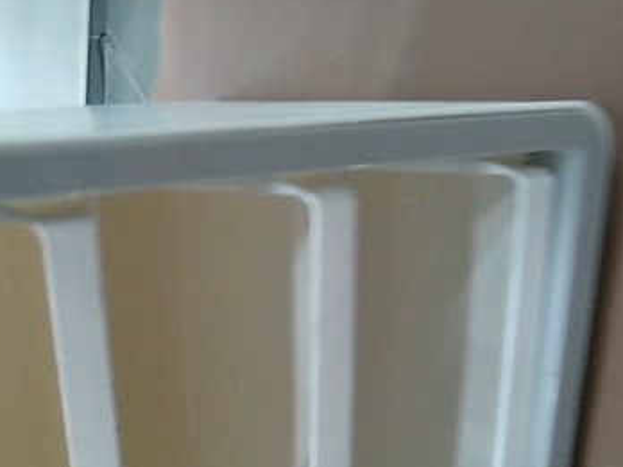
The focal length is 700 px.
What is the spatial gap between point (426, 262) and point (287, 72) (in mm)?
195

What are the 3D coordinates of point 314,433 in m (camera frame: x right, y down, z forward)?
(0.001, 0.055, 0.187)

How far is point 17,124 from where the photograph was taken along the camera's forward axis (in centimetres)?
16.6

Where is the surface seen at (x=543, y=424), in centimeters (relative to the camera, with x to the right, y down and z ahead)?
(7.3, 6.1, 22.3)

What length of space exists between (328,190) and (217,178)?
32 mm

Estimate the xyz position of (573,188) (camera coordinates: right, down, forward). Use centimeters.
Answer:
(7.4, -1.2, 20.7)

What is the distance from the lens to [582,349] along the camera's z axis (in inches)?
8.76

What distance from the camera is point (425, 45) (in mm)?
294

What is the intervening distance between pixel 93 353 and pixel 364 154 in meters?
0.08

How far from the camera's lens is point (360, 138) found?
170 mm

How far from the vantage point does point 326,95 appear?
36.5 cm

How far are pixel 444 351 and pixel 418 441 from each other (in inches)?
1.70

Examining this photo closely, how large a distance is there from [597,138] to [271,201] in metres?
0.09

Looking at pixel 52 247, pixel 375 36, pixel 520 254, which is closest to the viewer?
pixel 52 247

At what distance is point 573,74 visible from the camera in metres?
0.23

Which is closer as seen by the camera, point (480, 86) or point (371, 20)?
point (480, 86)

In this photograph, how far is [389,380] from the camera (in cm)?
26.9

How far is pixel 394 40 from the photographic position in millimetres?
311

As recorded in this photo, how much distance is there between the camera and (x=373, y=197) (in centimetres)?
23.6

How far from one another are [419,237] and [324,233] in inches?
2.96

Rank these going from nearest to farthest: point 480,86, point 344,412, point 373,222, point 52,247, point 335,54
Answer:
1. point 52,247
2. point 344,412
3. point 373,222
4. point 480,86
5. point 335,54

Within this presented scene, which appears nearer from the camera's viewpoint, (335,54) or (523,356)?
(523,356)

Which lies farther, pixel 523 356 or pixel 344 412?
pixel 523 356
